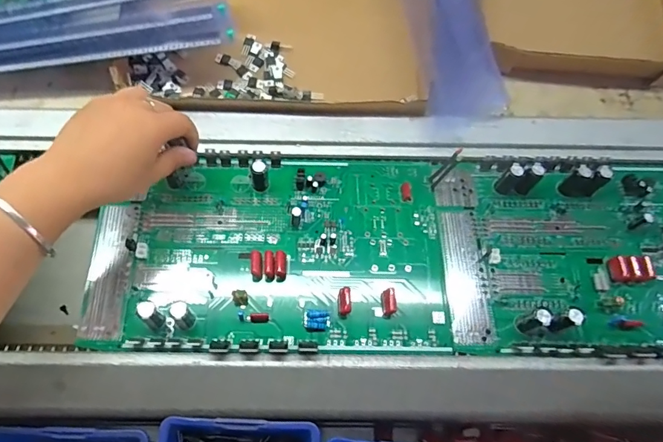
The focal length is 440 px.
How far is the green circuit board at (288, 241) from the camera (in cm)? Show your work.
Endpoints: (91, 254), (443, 254)
Physical size ≈ 31.1 cm
Size in pixels = 443 − 91 = 352 px
Depth = focal length × physical size / size in pixels = 440 × 31.1 / 352 = 38.9 cm
